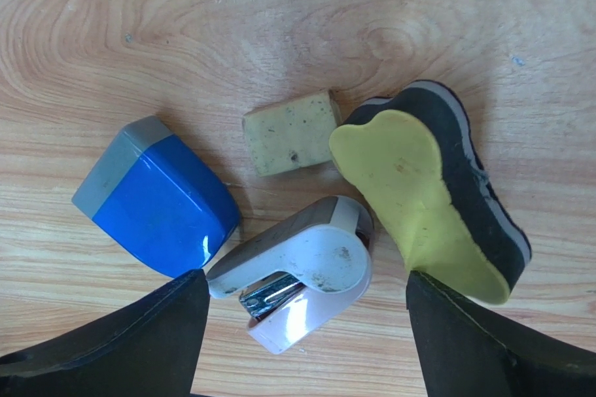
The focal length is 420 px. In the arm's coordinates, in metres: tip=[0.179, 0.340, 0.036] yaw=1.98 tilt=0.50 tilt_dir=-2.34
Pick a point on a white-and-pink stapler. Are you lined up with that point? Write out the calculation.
White-and-pink stapler: at (301, 267)
Going straight down, the gripper lands at: (310, 282)
Error right in the picture ≈ -0.002 m
Error up in the picture ≈ 0.008 m
Picture right, in the arm's axes = (cos(yaw), sin(yaw)) = (cos(1.98), sin(1.98)) = (-0.398, 0.917)
Picture up, in the arm's axes = (-sin(yaw), cos(yaw)) = (-0.917, -0.398)
Move = error right × picture right + error up × picture up = -0.002 × (-0.398, 0.917) + 0.008 × (-0.917, -0.398) = (-0.007, -0.005) m
Target = tip + move = (0.179, 0.340) + (-0.007, -0.005) = (0.172, 0.335) m
Length of the move = √((-0.007)² + (-0.005)²) = 0.009 m
Lined up (within 0.02 m)? 0.009 < 0.02, so yes
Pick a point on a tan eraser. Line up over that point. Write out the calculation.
Tan eraser: at (292, 133)
Going straight down, the gripper lands at: (310, 282)
Error right in the picture ≈ -0.008 m
Error up in the picture ≈ 0.050 m
Picture right, in the arm's axes = (cos(yaw), sin(yaw)) = (cos(1.98), sin(1.98)) = (-0.398, 0.917)
Picture up, in the arm's axes = (-sin(yaw), cos(yaw)) = (-0.917, -0.398)
Move = error right × picture right + error up × picture up = -0.008 × (-0.398, 0.917) + 0.050 × (-0.917, -0.398) = (-0.043, -0.027) m
Target = tip + move = (0.179, 0.340) + (-0.043, -0.027) = (0.136, 0.313) m
Length of the move = √((-0.043)² + (-0.027)²) = 0.051 m
Lined up before moving (within 0.02 m)? 0.051 ≥ 0.02, so no
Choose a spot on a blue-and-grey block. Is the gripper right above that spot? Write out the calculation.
Blue-and-grey block: at (156, 199)
Going straight down, the gripper lands at: (310, 282)
Error right in the picture ≈ -0.055 m
Error up in the picture ≈ 0.027 m
Picture right, in the arm's axes = (cos(yaw), sin(yaw)) = (cos(1.98), sin(1.98)) = (-0.398, 0.917)
Picture up, in the arm's axes = (-sin(yaw), cos(yaw)) = (-0.917, -0.398)
Move = error right × picture right + error up × picture up = -0.055 × (-0.398, 0.917) + 0.027 × (-0.917, -0.398) = (-0.003, -0.061) m
Target = tip + move = (0.179, 0.340) + (-0.003, -0.061) = (0.176, 0.279) m
Length of the move = √((-0.003)² + (-0.061)²) = 0.061 m
Lined up (within 0.02 m)? 0.061 ≥ 0.02, so no
